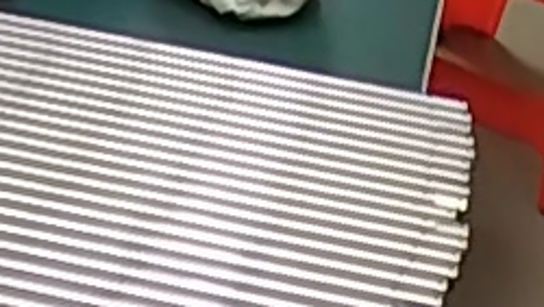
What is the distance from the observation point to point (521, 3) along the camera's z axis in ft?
6.237

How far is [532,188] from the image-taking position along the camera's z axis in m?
1.542

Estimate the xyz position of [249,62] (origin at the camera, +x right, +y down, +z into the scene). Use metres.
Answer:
(-0.009, -0.036, 0.481)

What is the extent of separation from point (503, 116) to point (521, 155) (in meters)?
0.075

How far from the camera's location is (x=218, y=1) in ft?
1.722

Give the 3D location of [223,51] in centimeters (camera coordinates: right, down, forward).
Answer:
(-2.0, -4.2, 49.2)

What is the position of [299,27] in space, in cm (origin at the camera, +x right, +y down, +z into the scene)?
(1.2, -5.7, 54.0)

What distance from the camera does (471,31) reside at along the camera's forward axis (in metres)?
1.869

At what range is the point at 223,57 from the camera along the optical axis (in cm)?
48.5

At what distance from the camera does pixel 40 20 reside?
493mm

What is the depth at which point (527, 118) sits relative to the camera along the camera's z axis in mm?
1479

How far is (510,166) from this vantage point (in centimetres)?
148.9

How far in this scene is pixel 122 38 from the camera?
48.9cm
